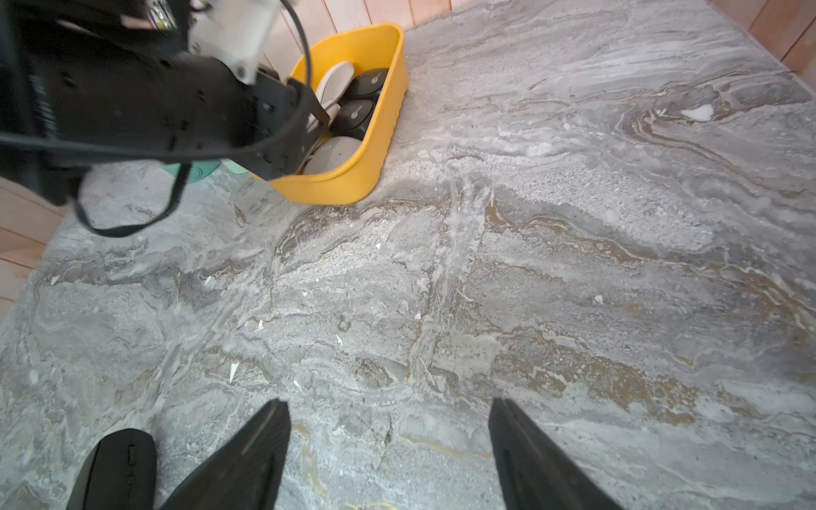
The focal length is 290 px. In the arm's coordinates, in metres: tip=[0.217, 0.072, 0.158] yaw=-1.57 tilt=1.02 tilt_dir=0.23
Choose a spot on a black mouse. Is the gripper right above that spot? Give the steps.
Black mouse: pixel (114, 484)
Going straight down, the gripper lands at: (460, 420)
Offset right in the image ≈ -0.292 m
Offset up in the image ≈ -0.046 m
Image right, in the arm's axes = (cos(yaw), sin(yaw)) = (cos(-1.57), sin(-1.57)) = (0.001, -1.000)
Image up, in the arm's axes = (-sin(yaw), cos(yaw)) = (1.000, 0.001)
Move = offset right · image right + offset up · image up = -0.292 · (0.001, -1.000) + (-0.046) · (1.000, 0.001) = (-0.046, 0.292) m
Goal = tip + move = (0.217, 0.072) + (-0.046, 0.292) = (0.171, 0.364) m
Distance to move = √((-0.046)² + 0.292²) = 0.296 m
Lined up (within 0.02 m)? 0.296 ≥ 0.02, so no
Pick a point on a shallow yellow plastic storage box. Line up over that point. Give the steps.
Shallow yellow plastic storage box: pixel (369, 46)
Going straight down, the gripper lands at: (460, 420)
Offset right in the image ≈ -0.069 m
Offset up in the image ≈ 0.428 m
Image right, in the arm's axes = (cos(yaw), sin(yaw)) = (cos(-1.57), sin(-1.57)) = (0.001, -1.000)
Image up, in the arm's axes = (-sin(yaw), cos(yaw)) = (1.000, 0.001)
Move = offset right · image right + offset up · image up = -0.069 · (0.001, -1.000) + 0.428 · (1.000, 0.001) = (0.428, 0.069) m
Goal = tip + move = (0.217, 0.072) + (0.428, 0.069) = (0.645, 0.141) m
Distance to move = √(0.428² + 0.069²) = 0.434 m
Lined up to begin with (within 0.02 m)? 0.434 ≥ 0.02, so no
